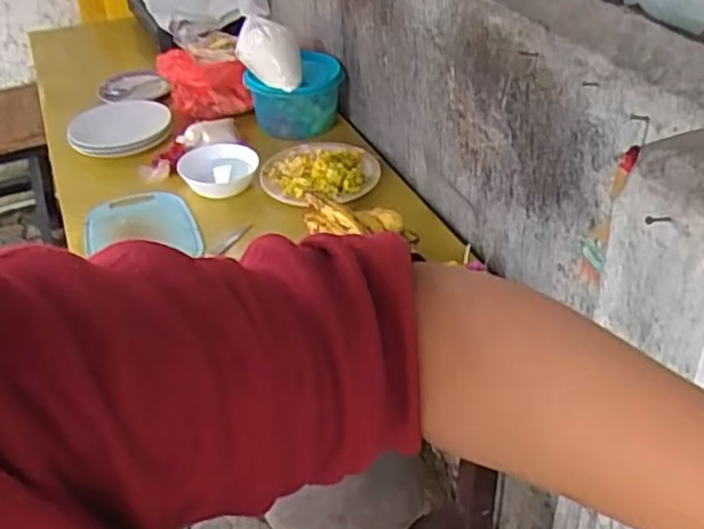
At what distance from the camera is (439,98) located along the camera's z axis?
107.2cm

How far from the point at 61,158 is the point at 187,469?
1.305 m

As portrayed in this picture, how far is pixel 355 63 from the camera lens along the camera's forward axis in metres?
1.359

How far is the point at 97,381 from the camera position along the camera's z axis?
0.763 feet

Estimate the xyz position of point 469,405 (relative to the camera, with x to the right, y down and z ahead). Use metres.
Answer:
(0.054, 0.064, 0.317)

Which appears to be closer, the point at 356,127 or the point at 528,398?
the point at 528,398

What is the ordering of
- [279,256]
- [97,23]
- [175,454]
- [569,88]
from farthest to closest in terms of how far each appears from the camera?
[97,23] → [569,88] → [279,256] → [175,454]

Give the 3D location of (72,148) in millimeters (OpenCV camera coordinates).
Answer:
(-548, -227, 1364)

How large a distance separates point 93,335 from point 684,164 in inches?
18.69

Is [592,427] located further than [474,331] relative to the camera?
No

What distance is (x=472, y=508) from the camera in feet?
4.244

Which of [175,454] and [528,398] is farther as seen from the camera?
[528,398]

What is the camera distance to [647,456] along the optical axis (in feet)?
0.916

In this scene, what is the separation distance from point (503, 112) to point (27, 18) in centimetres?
178.6

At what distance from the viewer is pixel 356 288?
322mm

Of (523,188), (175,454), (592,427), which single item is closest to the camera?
(175,454)

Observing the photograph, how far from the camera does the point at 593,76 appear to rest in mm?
751

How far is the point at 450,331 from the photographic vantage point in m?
0.337

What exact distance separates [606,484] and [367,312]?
124mm

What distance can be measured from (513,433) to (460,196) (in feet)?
2.776

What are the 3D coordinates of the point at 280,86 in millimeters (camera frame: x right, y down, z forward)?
(-135, -338, 1317)

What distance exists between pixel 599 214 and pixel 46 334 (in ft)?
2.346

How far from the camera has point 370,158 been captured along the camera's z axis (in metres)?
1.277
